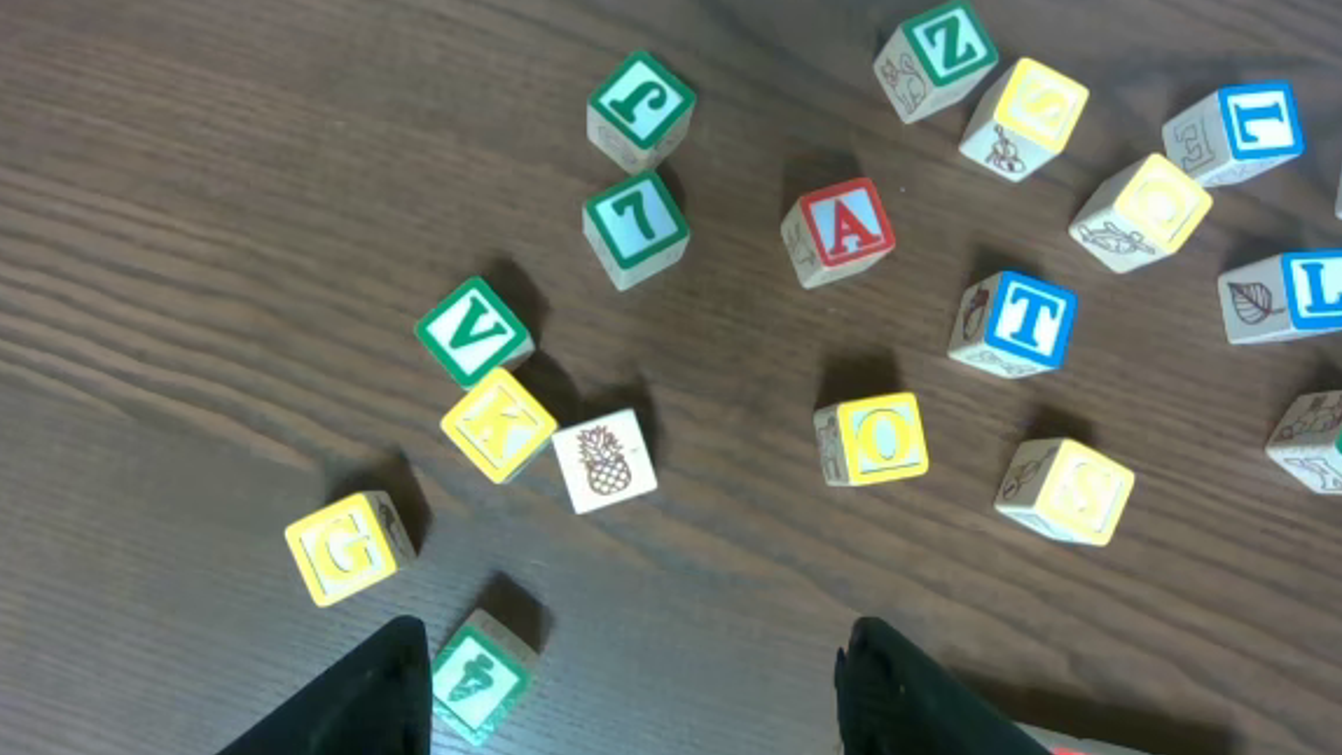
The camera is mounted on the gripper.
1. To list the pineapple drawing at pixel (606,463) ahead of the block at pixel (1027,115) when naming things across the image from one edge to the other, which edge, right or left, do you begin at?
Left
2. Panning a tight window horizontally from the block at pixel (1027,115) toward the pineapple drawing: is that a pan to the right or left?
Left
